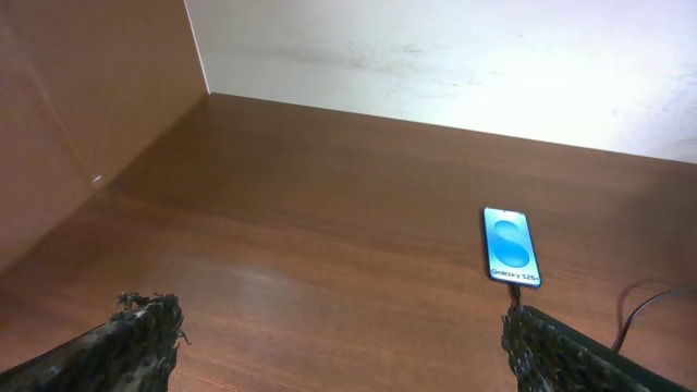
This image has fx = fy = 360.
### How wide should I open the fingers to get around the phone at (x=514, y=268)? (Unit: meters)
0.074 meters

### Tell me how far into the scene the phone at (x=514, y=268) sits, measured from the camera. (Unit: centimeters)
54.2 centimeters

